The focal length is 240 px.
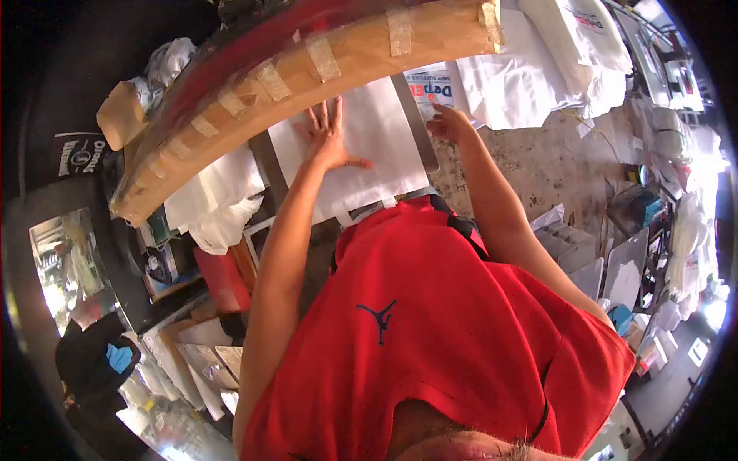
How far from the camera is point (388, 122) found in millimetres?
469

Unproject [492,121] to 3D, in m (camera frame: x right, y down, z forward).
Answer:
(0.332, -0.283, 0.541)

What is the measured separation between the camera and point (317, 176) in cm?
41.7

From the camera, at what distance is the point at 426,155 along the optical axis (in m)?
0.481

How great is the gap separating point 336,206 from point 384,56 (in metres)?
0.438

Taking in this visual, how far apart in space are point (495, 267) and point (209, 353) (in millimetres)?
1279

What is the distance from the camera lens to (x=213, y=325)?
1227 mm

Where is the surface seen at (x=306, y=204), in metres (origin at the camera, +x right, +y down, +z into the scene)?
(-0.110, -0.036, 0.398)

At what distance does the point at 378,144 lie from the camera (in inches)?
19.31

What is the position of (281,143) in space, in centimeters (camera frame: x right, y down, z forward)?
(-20.0, -18.7, 49.2)

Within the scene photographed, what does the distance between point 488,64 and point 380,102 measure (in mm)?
356

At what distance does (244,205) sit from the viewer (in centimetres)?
67.0

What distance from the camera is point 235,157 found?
1.871 ft

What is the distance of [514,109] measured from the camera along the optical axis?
0.524 metres

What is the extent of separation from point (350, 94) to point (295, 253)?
1.154 ft

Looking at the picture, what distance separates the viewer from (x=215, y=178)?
506 mm
